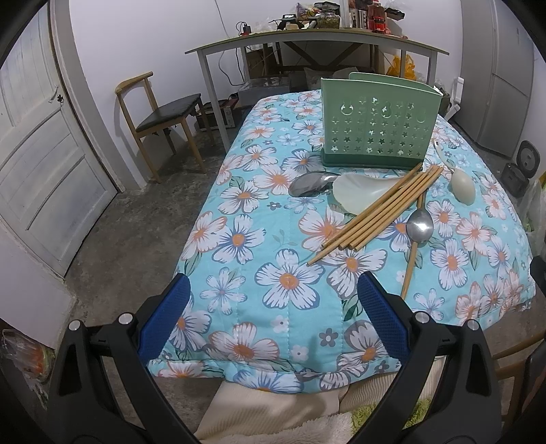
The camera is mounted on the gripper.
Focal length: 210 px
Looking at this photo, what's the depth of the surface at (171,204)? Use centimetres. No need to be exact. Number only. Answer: 107
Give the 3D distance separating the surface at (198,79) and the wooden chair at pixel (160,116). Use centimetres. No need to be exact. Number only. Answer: 82
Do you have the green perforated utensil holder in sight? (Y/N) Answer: Y.
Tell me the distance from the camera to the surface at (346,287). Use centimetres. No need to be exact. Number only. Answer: 19
